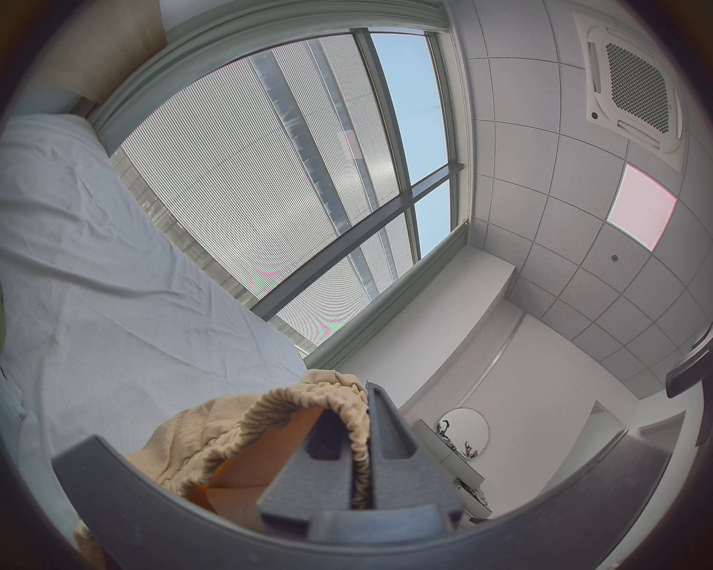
Give the depth of the spot at pixel (302, 157) relative to the camera.
A) 5.75 meters
B) 1.84 meters
C) 3.25 meters
D) 1.04 meters

D)

From this vantage point, how far off is the spot at pixel (217, 380)?
A) 0.46 meters
B) 0.76 meters
C) 0.28 meters

A)

For this photo, is the spot at pixel (204, 304) or the spot at pixel (511, 314) closer to the camera?
A) the spot at pixel (204, 304)
B) the spot at pixel (511, 314)

A)

The spot at pixel (458, 405) is how far from the camera?
A) 1.94 meters
B) 3.36 meters

A)

Determine the distance from the spot at pixel (458, 405) to the spot at pixel (511, 314).
A) 3.16 meters
B) 1.55 meters

B)

Quick one: depth of the spot at pixel (520, 331)?
A) 4.75 meters
B) 2.19 meters

B)

What's the depth of the spot at pixel (506, 195) in this frame?
A) 0.83 meters
B) 0.59 meters
C) 1.65 meters
D) 1.17 meters

C)

